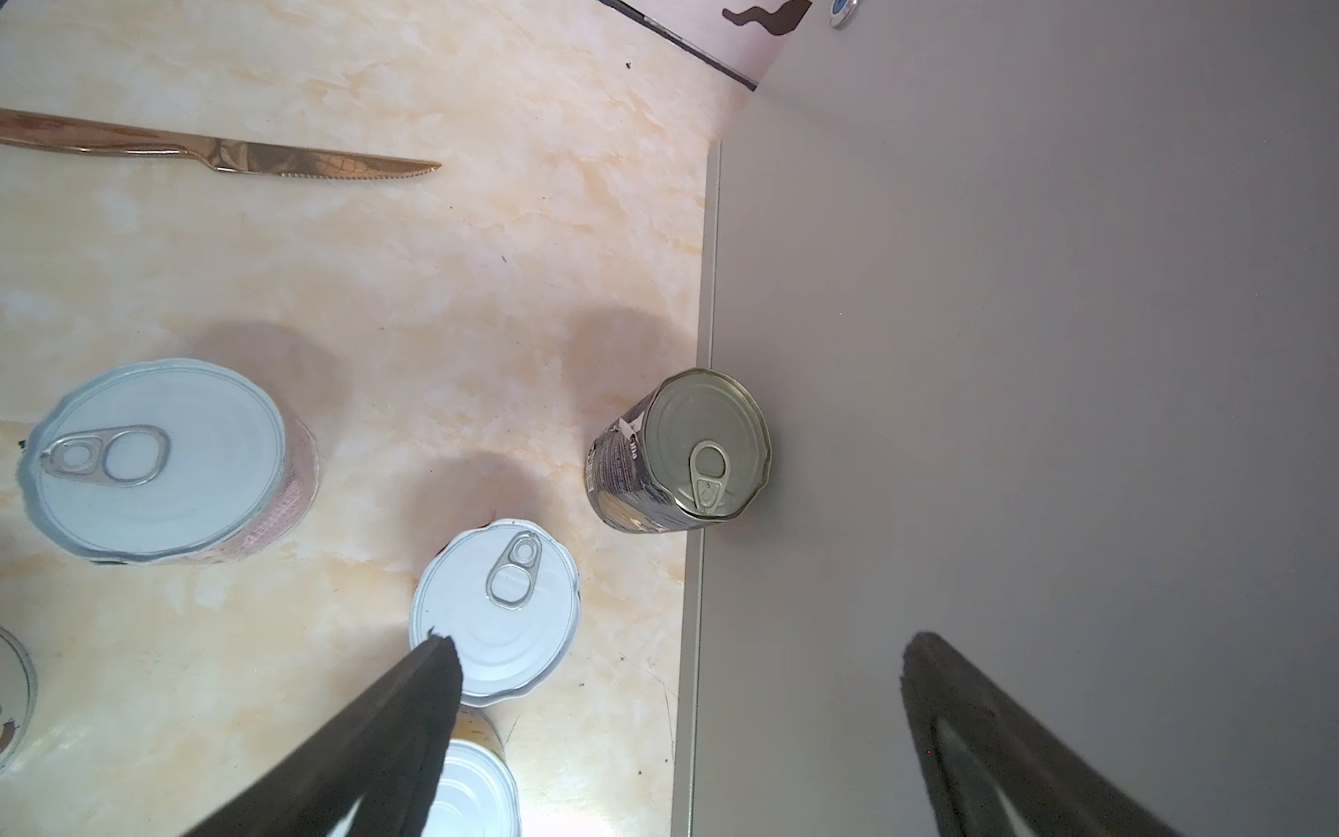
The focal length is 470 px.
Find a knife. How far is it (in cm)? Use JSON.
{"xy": [300, 158], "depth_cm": 28.4}
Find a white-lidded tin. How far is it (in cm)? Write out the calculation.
Location: (499, 594)
Opposite edges: (443, 550), (554, 668)
Apparent size = √((554 - 443)² + (668 - 550)²) = 162 px
Physical size ≈ 7.3 cm
Depth = focal length × physical size / apparent size = 470 × 7.3 / 162 = 21.2 cm
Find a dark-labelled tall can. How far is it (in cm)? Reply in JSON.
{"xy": [681, 460], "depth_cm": 22.8}
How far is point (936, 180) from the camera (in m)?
0.19
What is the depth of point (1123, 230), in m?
0.13
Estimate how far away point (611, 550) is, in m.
0.31
